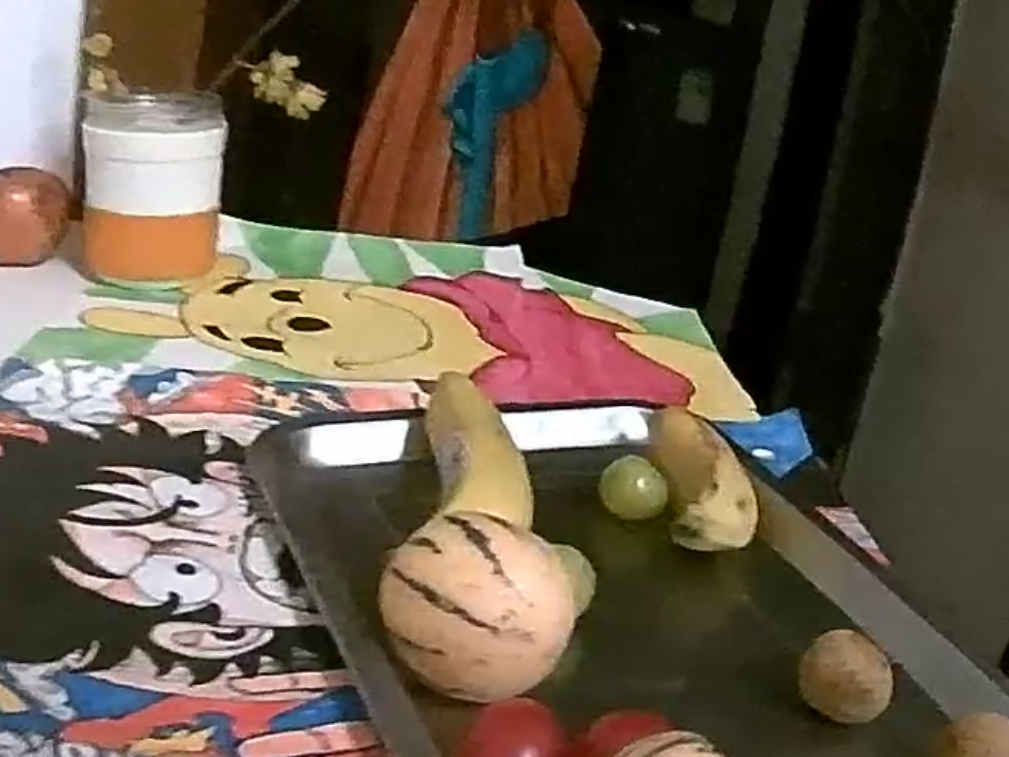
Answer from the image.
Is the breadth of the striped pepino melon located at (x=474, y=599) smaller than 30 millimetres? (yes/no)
no
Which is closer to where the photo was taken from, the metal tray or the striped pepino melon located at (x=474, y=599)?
the striped pepino melon
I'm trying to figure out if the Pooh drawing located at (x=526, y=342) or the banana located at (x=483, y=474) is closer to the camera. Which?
the banana
